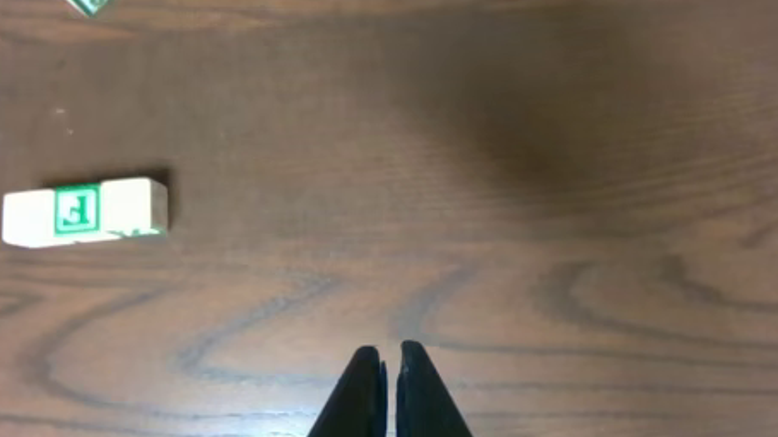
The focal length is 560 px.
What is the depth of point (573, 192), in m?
0.360
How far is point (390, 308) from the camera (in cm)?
34.9
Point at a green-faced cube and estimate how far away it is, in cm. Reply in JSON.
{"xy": [113, 209], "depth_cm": 33.5}
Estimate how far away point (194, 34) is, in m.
0.391
